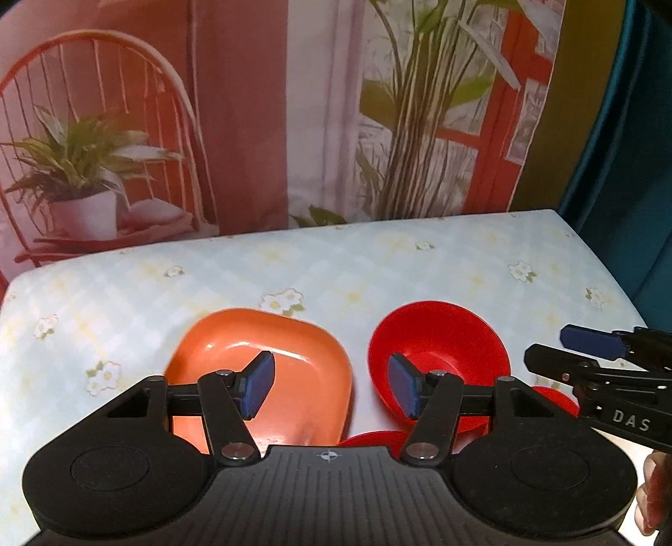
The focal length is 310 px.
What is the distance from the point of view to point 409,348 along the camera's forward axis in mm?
272

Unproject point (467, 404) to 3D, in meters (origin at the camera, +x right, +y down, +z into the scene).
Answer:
(0.044, 0.038, 0.087)

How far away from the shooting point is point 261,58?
0.958 feet

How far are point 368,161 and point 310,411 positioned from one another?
0.342m

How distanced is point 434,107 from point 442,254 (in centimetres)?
20.4

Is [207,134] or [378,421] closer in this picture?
[378,421]

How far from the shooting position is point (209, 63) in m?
0.282

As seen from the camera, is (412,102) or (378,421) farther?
(412,102)

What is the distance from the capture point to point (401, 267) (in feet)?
1.200

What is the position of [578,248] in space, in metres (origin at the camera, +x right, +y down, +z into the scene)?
(0.437, -0.061, 0.418)

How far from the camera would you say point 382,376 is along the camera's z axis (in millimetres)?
232

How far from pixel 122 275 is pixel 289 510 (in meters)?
0.393

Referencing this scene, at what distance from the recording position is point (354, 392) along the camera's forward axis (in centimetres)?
25.9

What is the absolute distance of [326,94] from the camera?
0.344 m

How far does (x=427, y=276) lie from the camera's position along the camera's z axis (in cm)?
35.7

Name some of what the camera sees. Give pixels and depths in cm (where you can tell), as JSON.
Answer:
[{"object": "orange square plate", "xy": [308, 381], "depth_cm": 25.7}, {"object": "teal curtain", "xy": [630, 125]}, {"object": "red bowl", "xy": [441, 357], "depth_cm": 27.3}, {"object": "flowered tablecloth", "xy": [378, 269], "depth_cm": 36.3}]

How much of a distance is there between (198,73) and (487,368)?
17.23 inches

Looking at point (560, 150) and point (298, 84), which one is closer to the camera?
point (298, 84)
